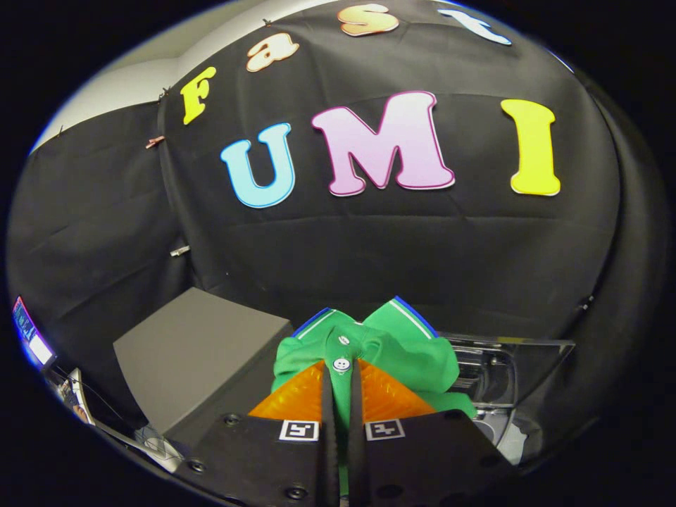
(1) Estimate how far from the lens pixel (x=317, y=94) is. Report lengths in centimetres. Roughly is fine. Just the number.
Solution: 54
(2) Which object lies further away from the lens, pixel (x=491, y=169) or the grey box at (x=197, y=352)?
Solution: pixel (x=491, y=169)
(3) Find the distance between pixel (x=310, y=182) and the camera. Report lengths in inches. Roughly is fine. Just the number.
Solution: 28
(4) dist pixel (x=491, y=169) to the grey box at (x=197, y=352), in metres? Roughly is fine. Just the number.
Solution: 0.79
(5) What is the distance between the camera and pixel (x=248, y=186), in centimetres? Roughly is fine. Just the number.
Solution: 80
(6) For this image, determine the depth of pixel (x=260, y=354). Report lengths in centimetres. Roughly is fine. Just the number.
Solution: 29
